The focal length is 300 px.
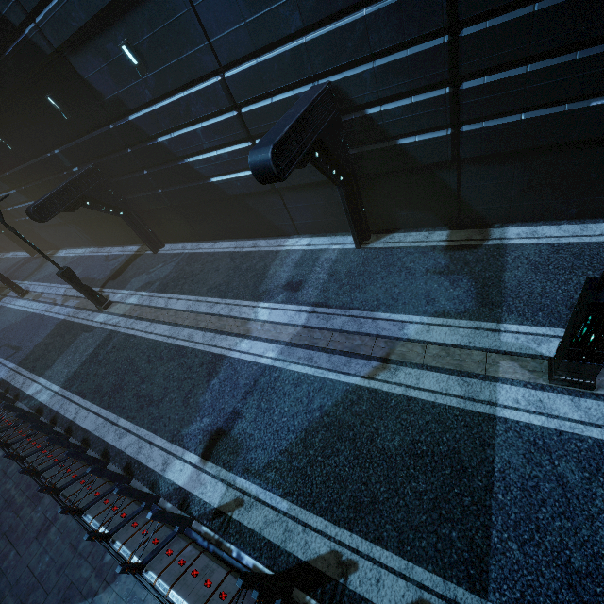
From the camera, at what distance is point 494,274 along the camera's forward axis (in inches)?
313

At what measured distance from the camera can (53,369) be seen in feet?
42.4

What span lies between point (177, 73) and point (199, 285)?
7.37 metres

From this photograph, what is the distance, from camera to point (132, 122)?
11.2 meters

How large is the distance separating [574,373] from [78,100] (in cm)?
1745

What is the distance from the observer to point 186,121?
10250 millimetres

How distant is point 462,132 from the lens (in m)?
7.39

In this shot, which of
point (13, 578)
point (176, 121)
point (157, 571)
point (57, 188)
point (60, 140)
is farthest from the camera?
point (60, 140)

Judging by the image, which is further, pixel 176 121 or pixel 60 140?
pixel 60 140

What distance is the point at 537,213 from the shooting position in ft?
27.5

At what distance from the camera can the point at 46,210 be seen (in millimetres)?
12578

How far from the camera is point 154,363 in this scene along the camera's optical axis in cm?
1068

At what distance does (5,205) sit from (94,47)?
19145 millimetres

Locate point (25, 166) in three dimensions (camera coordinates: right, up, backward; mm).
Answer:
(-15153, 7434, -16578)

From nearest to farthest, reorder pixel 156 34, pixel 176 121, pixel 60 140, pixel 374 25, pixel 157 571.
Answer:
1. pixel 157 571
2. pixel 374 25
3. pixel 156 34
4. pixel 176 121
5. pixel 60 140

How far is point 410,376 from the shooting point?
22.9 ft

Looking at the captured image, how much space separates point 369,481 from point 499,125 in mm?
8340

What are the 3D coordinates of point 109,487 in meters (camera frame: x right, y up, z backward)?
(-4.82, -4.65, -7.57)

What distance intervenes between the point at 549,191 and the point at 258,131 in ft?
27.4

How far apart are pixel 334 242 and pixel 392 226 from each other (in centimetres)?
216

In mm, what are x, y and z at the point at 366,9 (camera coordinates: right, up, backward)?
(1371, 6196, -6406)

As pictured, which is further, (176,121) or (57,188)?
(57,188)

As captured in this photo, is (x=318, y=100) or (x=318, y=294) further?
(x=318, y=294)
